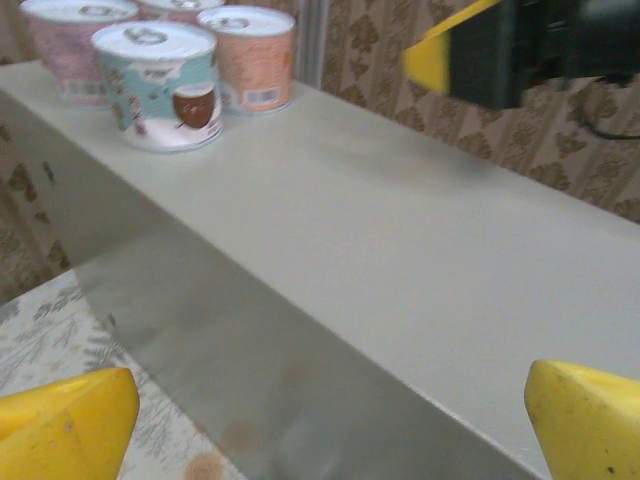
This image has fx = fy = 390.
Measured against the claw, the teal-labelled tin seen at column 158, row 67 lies left.
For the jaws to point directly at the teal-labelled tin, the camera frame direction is up.
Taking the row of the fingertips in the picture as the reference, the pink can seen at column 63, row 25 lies above it.
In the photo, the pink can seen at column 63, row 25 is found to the left of the gripper.
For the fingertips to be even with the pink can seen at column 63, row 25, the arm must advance 0.23 metres.
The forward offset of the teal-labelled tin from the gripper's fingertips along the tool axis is 0.18 metres.
